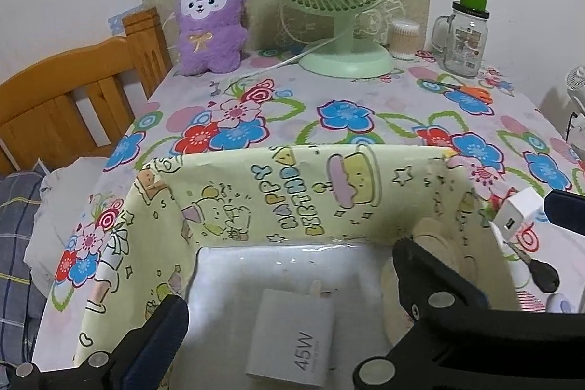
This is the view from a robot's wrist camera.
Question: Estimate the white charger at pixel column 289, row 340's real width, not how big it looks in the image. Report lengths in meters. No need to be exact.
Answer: Looks like 0.05 meters.

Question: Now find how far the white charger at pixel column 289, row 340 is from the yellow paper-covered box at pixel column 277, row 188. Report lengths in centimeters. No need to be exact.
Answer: It's about 9 centimeters.

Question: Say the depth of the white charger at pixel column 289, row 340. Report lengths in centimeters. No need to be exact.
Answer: Looks like 16 centimeters.

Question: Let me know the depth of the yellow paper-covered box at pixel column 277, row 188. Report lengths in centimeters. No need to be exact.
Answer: Approximately 18 centimeters.

